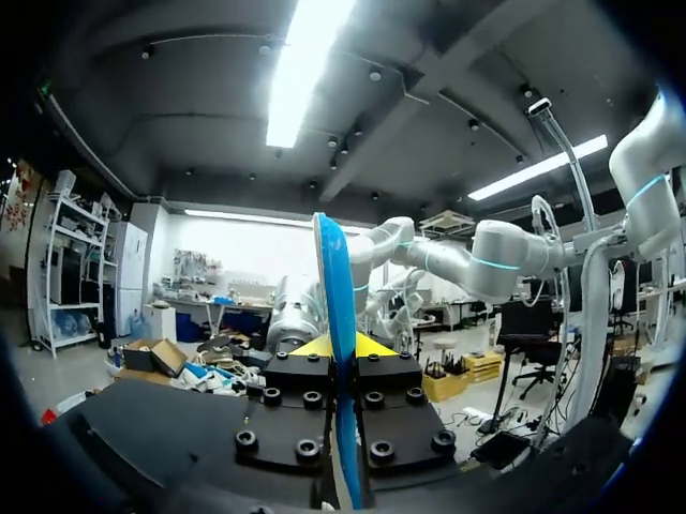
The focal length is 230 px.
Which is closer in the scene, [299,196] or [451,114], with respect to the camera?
[451,114]

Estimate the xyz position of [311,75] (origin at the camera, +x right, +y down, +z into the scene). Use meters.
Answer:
(-0.238, -1.238, 1.232)

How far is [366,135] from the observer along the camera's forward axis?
2.650 meters

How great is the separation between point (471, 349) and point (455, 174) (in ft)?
10.690

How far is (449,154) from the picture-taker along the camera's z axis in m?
3.310

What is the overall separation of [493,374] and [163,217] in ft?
20.609

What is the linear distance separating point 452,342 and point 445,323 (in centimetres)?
321.3

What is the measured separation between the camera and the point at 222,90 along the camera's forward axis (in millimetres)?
2009

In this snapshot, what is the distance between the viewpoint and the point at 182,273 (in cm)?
381.0

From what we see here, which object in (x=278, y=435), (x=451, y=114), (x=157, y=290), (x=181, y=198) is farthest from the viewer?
(x=181, y=198)

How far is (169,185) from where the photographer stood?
3587mm

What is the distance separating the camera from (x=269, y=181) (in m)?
4.424

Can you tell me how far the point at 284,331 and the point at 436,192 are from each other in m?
5.013

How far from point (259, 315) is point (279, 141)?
2.935 m

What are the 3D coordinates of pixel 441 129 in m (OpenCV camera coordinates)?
(1.396, -1.782, 2.750)

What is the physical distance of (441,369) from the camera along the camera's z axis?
76.45 inches

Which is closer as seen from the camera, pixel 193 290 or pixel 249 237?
pixel 193 290

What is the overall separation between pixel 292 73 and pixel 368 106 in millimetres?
1564

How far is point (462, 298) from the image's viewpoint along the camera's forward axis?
565.2 centimetres

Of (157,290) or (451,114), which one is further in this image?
(157,290)

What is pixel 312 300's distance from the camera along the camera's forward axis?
17.80 inches

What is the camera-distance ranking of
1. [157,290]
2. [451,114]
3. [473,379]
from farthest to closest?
[157,290]
[451,114]
[473,379]

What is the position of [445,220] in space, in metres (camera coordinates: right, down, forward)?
(2.202, -0.683, 4.623)
